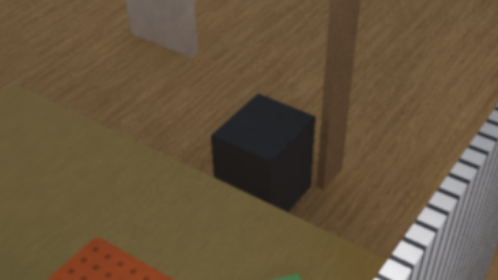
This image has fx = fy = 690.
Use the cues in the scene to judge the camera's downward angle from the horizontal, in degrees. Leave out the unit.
40
